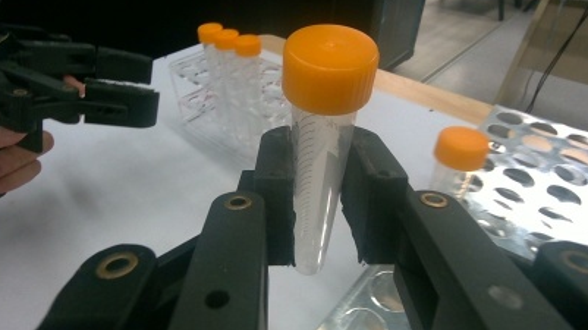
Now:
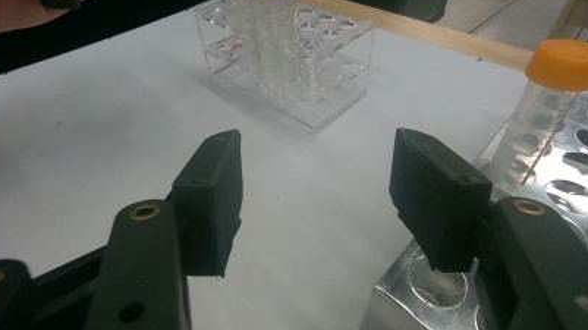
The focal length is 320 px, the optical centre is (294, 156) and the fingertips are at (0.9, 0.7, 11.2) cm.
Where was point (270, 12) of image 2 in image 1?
[237, 73]
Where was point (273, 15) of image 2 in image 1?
[239, 76]
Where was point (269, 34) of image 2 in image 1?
[235, 93]
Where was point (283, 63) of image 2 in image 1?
[249, 119]
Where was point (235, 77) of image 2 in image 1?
[206, 125]
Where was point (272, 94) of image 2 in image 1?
[240, 143]
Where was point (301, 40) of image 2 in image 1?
[265, 99]
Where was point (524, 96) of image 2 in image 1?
[435, 170]
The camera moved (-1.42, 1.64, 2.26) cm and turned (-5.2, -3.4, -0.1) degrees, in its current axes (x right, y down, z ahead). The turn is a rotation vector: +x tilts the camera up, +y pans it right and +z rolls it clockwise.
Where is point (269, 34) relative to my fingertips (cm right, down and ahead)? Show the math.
Match in image 1: (235, 93)
Lens distortion: small
Without the rotation = (235, 93) rotated by (5.2, 3.4, 0.1) degrees = (254, 63)
Shift in y = 63 - 34 = 29 px
Pixels from centre = 63 - 156 = -93 px
Depth = (focal length * move down - pixels from centre * move ahead) / shift = (320 * 1.64 - (-93) * 2.26) / 29 = (524.8 - (-210.18)) / 29 = 734.98 / 29 = 25.3 cm
Right of the camera = (x - centre x) * depth / focal length = (269 - 294) * 25.3 / 320 = -2.0 cm
Down from the camera = (y - centre y) * depth / focal length = (34 - 156) * 25.3 / 320 = -9.6 cm
Offset = (right, down, depth) - fingertips = (-2.0, -9.6, 25.3) - (0.9, 0.7, 11.2) = (-2.9, -10.3, 14.1) cm
If I closed now, would that point be between the fingertips? no
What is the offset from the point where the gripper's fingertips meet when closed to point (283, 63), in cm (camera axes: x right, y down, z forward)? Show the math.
Match in image 1: (249, 119)
Lens distortion: small
Without the rotation = (249, 119) rotated by (5.2, 3.4, 0.1) degrees = (268, 89)
Shift in y = 89 - 63 = 26 px
Pixels from centre = 89 - 156 = -67 px
Depth = (focal length * move down - pixels from centre * move ahead) / shift = (320 * 1.64 - (-67) * 2.26) / 26 = (524.8 - (-151.42)) / 26 = 676.22 / 26 = 26.0 cm
Right of the camera = (x - centre x) * depth / focal length = (283 - 294) * 26.0 / 320 = -0.9 cm
Down from the camera = (y - centre y) * depth / focal length = (63 - 156) * 26.0 / 320 = -7.6 cm
Offset = (right, down, depth) - fingertips = (-0.9, -7.6, 26.0) - (0.9, 0.7, 11.2) = (-1.8, -8.3, 14.8) cm
If I closed now, would that point be between the fingertips? no
